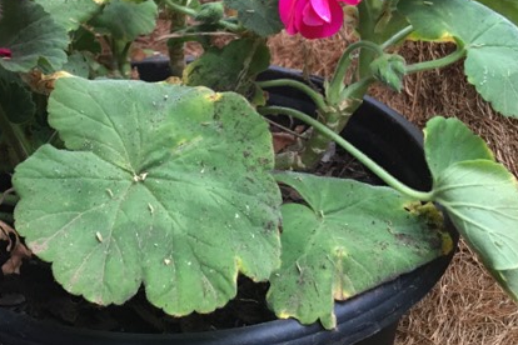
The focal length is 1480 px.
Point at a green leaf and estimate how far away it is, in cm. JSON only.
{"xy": [152, 193], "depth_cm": 57.4}
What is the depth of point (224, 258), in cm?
55.8
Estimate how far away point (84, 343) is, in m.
0.574
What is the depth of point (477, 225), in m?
0.604
